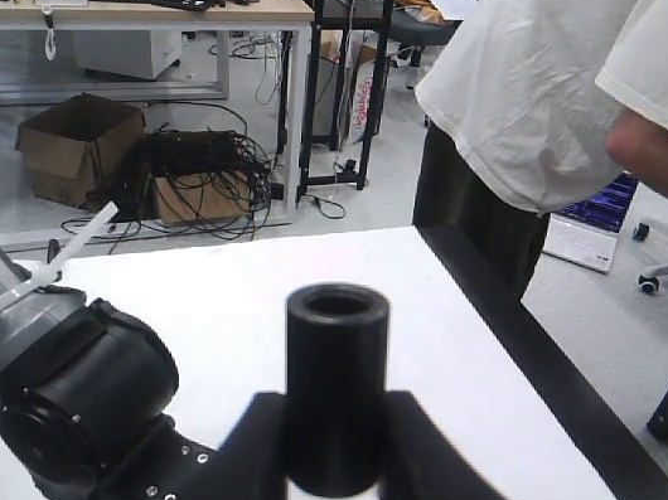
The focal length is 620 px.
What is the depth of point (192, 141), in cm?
216.0
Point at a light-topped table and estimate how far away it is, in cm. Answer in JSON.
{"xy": [120, 10], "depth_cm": 160.6}
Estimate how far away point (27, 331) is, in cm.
32.5
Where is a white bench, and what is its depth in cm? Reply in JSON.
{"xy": [221, 281], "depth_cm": 79.8}
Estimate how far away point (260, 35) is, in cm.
357.6
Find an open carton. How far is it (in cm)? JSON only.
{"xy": [74, 142], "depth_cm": 198.2}
